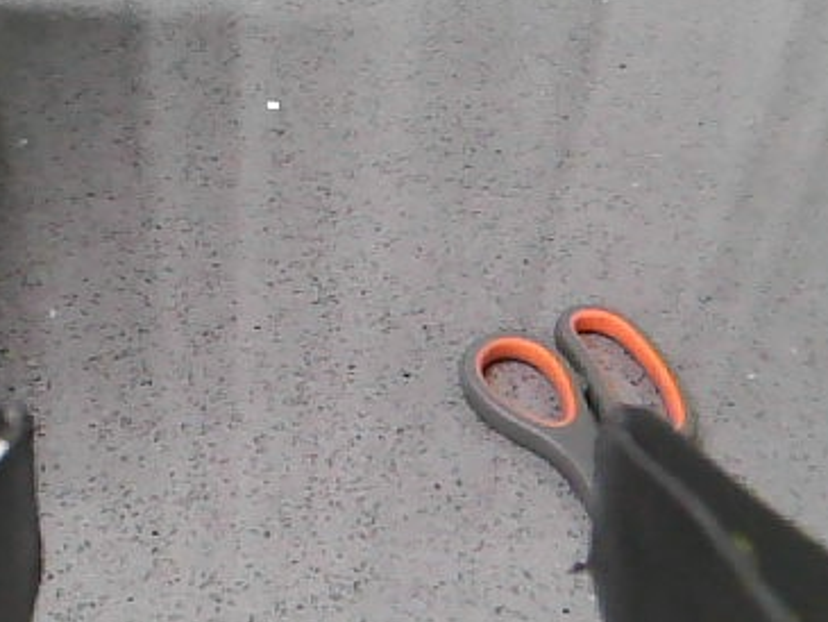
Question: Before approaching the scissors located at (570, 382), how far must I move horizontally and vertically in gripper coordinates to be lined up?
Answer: 90 millimeters to the right, 135 millimeters down.

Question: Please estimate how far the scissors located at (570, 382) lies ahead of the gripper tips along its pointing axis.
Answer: 245 millimeters.

